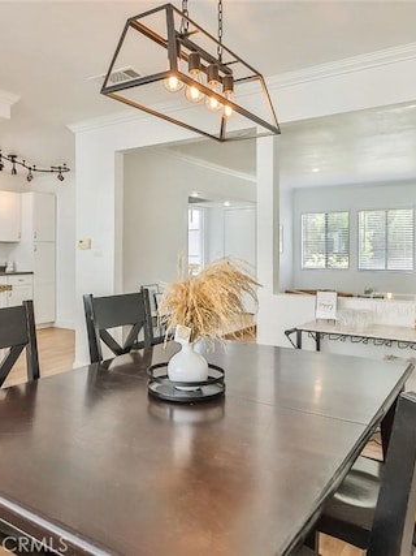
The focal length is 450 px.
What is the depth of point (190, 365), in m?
1.542
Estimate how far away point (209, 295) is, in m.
1.517
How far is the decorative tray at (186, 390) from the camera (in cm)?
153.0
